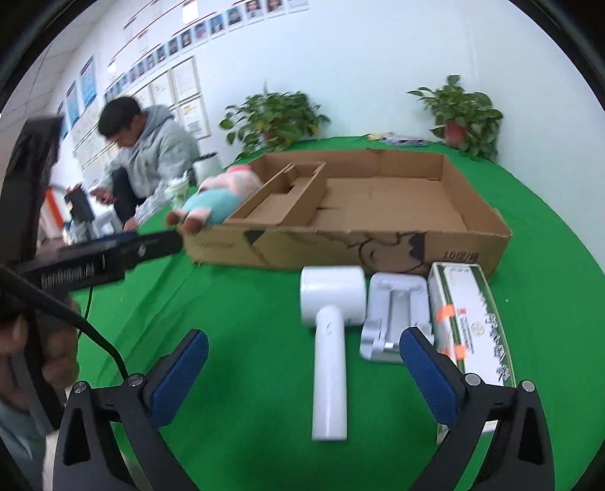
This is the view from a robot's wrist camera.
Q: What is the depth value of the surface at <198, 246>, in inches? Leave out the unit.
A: 12.1
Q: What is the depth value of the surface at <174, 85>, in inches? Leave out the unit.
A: 40.2
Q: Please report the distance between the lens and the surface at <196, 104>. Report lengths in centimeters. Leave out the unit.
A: 109.5
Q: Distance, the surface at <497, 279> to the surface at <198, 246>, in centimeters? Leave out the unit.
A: 40.5
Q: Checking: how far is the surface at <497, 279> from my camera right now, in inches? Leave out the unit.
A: 8.7
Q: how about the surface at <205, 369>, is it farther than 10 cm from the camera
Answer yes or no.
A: Yes
